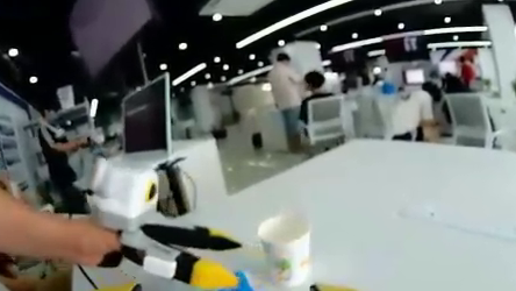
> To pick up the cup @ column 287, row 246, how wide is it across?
Roughly 5.7 cm.
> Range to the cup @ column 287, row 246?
Roughly 28.2 cm.
